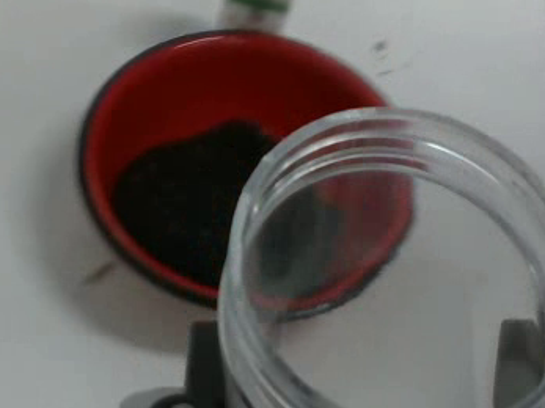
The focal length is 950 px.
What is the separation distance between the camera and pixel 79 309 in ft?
1.43

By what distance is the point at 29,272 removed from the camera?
0.44 m

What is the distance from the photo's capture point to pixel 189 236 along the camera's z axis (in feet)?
1.40

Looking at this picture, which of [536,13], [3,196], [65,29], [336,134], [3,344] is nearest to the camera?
[336,134]

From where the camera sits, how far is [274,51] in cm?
46.7

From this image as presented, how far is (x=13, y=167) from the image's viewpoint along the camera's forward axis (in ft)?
1.54

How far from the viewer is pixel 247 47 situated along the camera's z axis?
1.527 feet

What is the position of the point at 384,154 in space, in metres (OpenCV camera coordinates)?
(0.022, -0.010, 0.193)

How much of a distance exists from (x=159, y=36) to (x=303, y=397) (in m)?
0.41

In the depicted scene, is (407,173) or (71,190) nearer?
(407,173)

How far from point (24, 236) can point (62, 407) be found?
0.09 metres

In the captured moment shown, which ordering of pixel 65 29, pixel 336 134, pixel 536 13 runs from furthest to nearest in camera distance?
pixel 536 13
pixel 65 29
pixel 336 134

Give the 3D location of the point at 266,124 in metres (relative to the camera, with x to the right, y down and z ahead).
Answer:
(-0.003, -0.041, 0.489)

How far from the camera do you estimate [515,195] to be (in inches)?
7.41

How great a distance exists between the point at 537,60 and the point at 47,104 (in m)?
0.28

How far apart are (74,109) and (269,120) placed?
0.10m

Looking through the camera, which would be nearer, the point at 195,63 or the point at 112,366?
the point at 112,366

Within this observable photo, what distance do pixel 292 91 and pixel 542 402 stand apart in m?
0.34

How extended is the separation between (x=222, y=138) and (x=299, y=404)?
1.101ft

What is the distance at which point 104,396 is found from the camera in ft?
1.36

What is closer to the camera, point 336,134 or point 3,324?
point 336,134

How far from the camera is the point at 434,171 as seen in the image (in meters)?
0.19

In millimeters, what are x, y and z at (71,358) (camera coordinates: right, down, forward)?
(-91, 70, 421)
